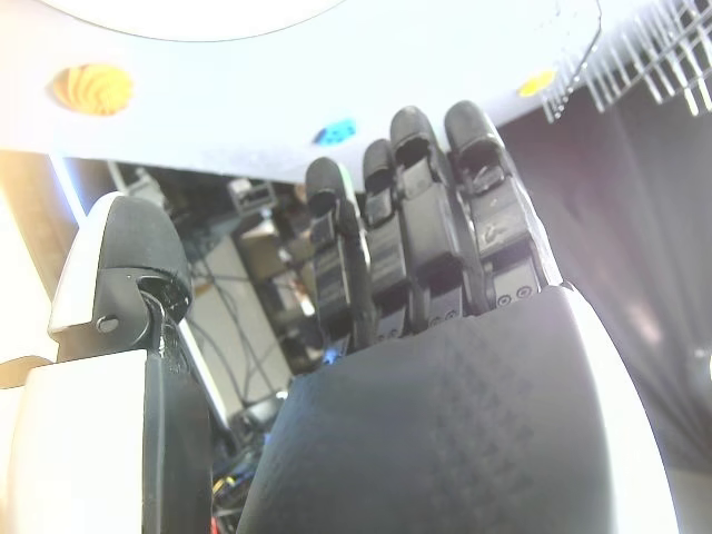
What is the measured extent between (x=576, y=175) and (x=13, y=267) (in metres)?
1.07

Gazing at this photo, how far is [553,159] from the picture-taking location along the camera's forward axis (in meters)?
0.93

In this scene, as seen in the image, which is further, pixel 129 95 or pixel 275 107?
pixel 275 107

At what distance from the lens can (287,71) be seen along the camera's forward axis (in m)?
0.30

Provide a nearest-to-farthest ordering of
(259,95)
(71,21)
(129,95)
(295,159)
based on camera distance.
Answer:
(71,21) → (129,95) → (259,95) → (295,159)

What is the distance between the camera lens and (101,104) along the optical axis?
23.5 centimetres

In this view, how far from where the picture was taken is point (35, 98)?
0.21 meters

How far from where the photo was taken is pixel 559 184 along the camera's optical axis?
3.079ft

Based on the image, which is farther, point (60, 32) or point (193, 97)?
point (193, 97)

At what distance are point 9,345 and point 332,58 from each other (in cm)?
46.1

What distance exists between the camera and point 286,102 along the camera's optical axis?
351 millimetres

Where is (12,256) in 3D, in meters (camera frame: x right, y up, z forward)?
(-0.430, 0.032, 0.418)

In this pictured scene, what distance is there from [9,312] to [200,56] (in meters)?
0.39

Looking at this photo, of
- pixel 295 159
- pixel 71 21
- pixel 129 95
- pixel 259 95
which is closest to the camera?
pixel 71 21

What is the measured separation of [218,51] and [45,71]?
0.10m

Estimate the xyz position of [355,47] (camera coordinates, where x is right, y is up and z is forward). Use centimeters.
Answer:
(-2.2, 20.2, 31.1)

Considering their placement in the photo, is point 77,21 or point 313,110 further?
point 313,110

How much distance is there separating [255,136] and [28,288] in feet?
1.06

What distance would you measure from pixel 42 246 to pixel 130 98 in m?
0.32

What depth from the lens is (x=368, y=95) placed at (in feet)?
1.35

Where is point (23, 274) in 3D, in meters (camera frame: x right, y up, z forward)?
(-0.418, 0.011, 0.419)

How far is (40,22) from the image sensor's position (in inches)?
6.71

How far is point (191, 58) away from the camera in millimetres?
241
